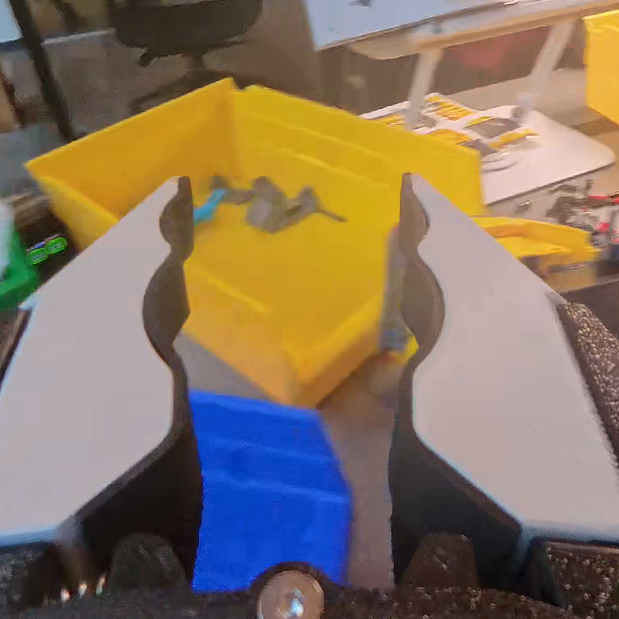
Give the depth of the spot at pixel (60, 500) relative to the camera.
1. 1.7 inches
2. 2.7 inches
2. 2.7 inches
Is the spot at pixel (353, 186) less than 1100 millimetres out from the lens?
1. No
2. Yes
2. Yes
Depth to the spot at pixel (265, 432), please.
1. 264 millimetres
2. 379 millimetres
1. 264 millimetres
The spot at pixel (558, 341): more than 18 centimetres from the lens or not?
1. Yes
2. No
2. No
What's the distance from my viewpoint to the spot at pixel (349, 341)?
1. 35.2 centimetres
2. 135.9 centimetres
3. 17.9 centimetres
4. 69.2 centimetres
1. 35.2 centimetres
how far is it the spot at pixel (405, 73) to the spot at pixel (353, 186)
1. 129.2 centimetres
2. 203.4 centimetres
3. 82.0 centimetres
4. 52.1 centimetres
4. 52.1 centimetres
